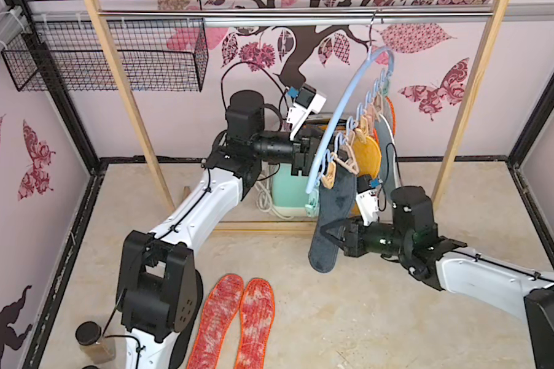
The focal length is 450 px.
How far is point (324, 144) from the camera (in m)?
0.64
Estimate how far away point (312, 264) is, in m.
0.91
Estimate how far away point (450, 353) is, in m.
0.90
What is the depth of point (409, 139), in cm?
112.2
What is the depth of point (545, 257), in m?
1.04
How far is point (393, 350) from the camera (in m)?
0.90
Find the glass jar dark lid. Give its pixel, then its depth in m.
(98, 348), 0.823 m
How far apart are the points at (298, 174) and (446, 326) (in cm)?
47.5
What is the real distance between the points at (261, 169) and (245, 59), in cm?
39.6
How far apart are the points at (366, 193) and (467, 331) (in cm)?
38.6
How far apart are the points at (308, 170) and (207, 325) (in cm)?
40.4
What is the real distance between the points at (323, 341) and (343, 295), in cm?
11.6
